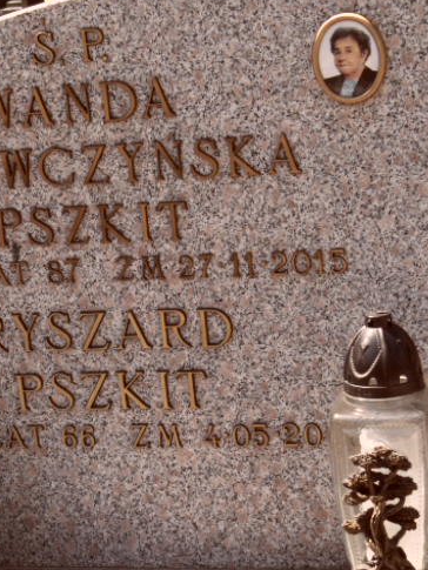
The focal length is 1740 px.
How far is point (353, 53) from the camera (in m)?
2.24
